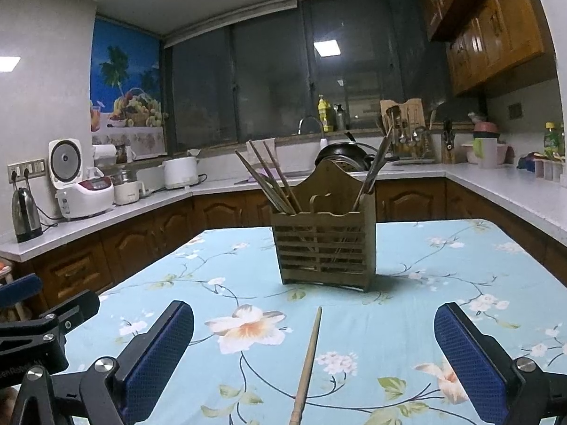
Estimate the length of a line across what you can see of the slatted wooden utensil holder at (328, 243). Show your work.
Physical size ~ 18.3 cm
Opposite edges: (323, 161), (323, 283)
Size in pixels = 283 - 161 = 122 px
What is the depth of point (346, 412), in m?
0.190
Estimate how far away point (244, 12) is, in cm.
186.9
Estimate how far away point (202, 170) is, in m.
2.178
